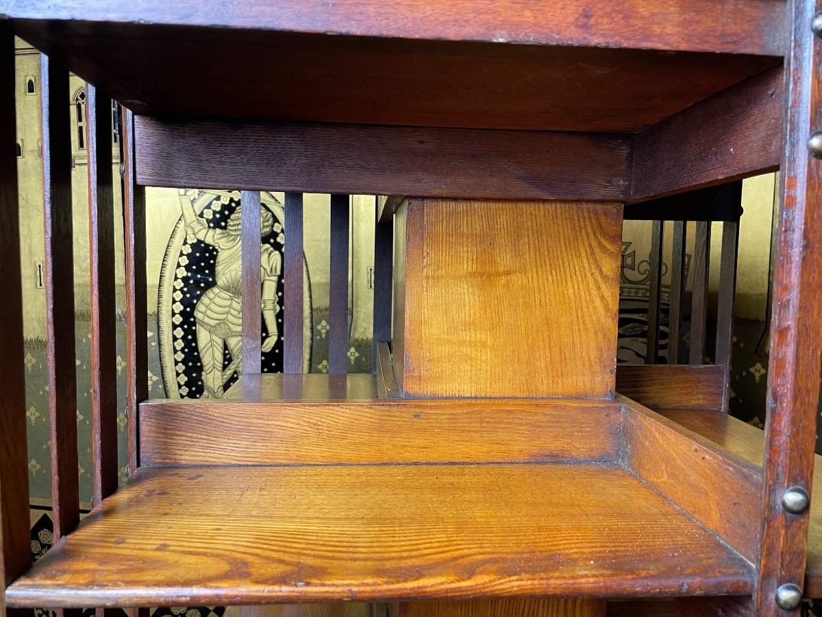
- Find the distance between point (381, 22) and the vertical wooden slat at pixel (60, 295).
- ~218mm
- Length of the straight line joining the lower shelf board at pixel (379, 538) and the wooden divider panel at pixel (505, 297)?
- ~199mm
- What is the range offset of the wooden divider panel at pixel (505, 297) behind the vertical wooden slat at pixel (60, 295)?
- ~119mm
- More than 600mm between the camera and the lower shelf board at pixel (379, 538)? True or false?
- False
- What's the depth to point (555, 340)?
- ~519mm
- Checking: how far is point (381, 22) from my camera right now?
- ~330mm
